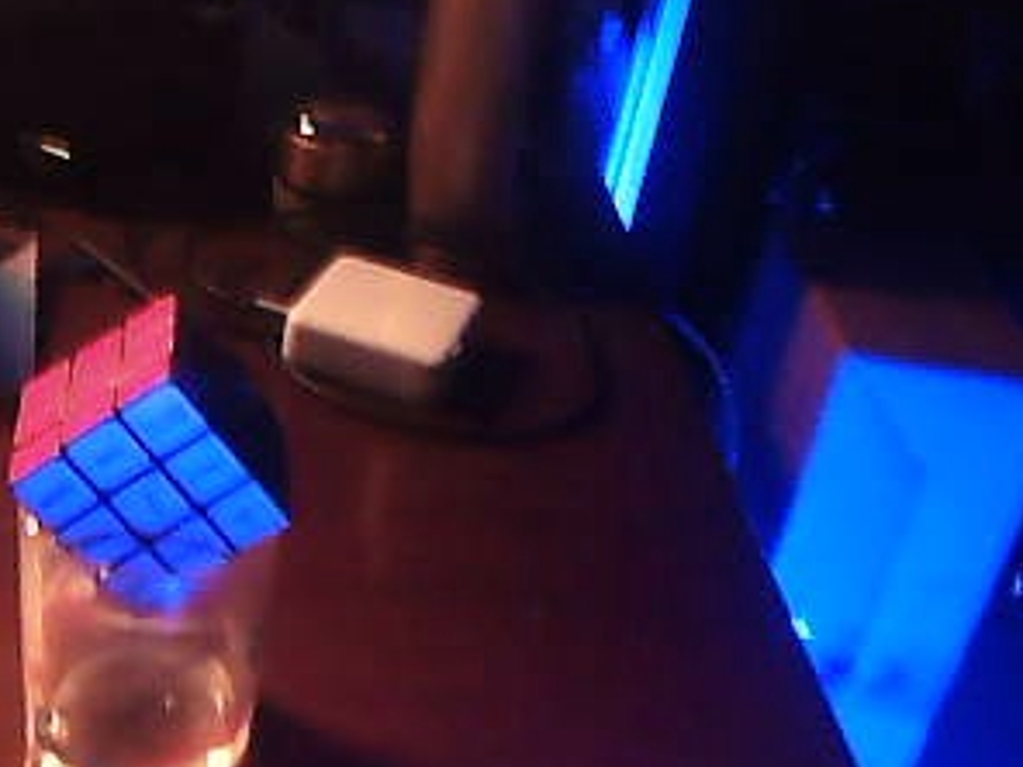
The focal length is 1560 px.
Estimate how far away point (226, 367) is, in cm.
46.9
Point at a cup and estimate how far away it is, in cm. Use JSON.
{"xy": [139, 696], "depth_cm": 47.5}
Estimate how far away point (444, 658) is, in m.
0.582
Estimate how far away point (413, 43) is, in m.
0.961
